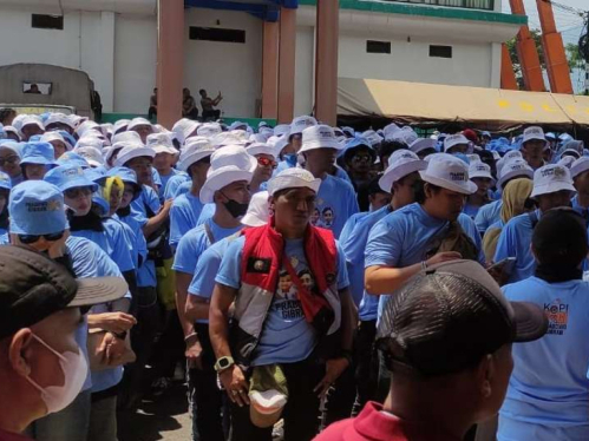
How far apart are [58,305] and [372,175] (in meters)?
6.42

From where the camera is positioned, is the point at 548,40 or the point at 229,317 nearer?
the point at 229,317

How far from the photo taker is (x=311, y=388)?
4.38 metres

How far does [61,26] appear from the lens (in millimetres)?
26142

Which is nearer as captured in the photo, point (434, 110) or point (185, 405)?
point (185, 405)

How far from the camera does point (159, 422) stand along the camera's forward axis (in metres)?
6.48

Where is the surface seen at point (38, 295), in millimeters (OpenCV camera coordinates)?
(-543, 159, 1841)

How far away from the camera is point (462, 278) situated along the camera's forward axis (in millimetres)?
1782

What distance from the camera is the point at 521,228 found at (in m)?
5.12

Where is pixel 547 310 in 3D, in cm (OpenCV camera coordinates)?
(105, 38, 354)

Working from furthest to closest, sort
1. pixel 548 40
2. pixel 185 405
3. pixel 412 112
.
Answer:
pixel 548 40, pixel 412 112, pixel 185 405

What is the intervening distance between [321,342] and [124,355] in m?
1.34

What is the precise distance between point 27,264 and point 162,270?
16.6ft

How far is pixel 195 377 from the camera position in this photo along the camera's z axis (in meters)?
5.05

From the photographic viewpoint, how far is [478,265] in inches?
74.6

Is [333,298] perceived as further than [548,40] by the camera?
No

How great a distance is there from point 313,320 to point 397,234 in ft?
2.15

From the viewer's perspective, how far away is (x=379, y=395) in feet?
15.8

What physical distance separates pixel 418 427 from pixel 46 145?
261 inches

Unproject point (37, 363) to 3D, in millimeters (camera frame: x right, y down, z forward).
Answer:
(-556, 310, 1877)

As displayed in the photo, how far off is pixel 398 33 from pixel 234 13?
6.87 meters

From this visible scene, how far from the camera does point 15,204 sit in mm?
4041

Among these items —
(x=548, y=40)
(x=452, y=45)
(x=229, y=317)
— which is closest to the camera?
(x=229, y=317)
